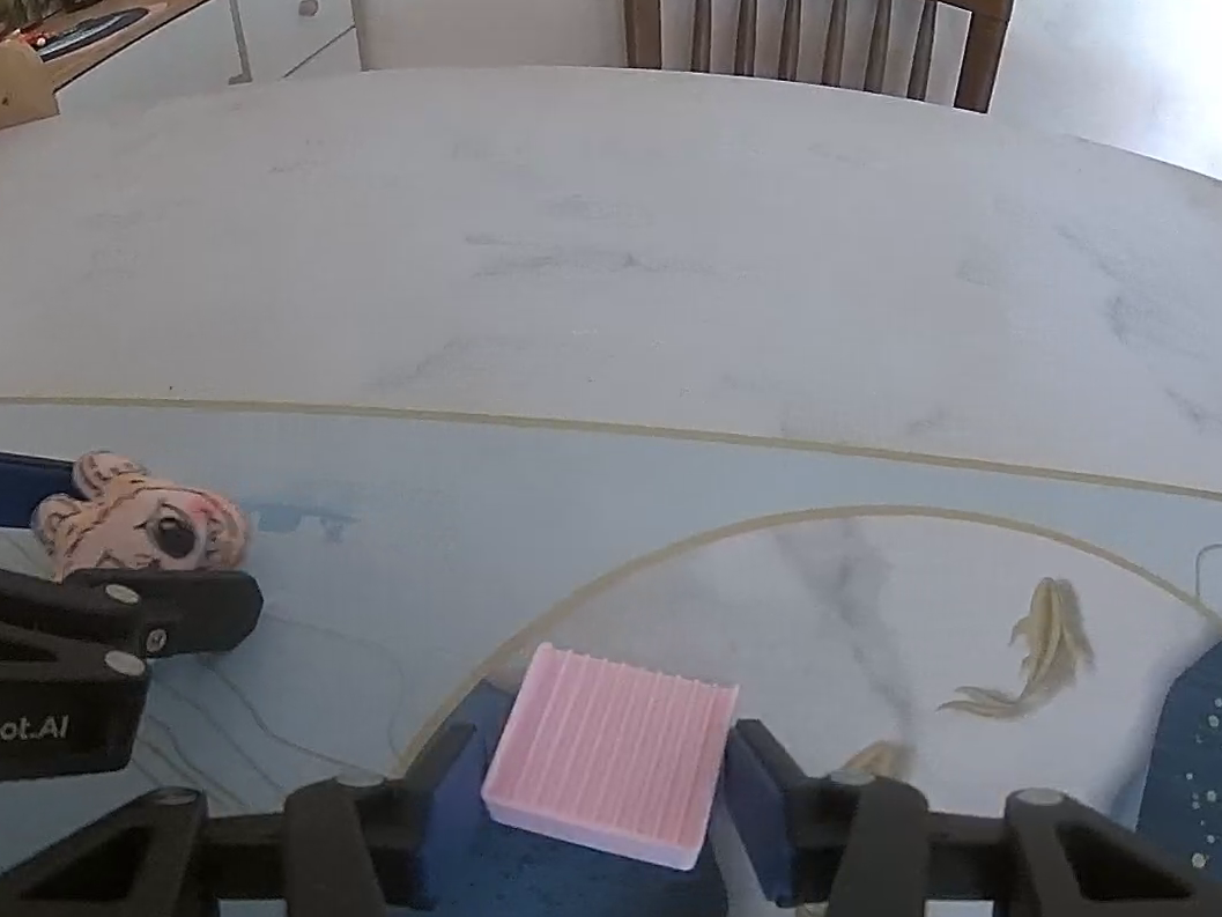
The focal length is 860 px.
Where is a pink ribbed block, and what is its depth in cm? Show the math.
Position in the image: (612, 752)
Edge pixels: (585, 846), (627, 665)
Span in pixels = √((627 − 585)² + (846 − 665)²) = 186 px
Physical span ≈ 3.4 cm
Distance = focal length × physical span ÷ span in pixels = 860 × 3.4 ÷ 186 = 15.7 cm
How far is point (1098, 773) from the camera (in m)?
0.17
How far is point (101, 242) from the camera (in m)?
0.33
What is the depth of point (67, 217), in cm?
35.7
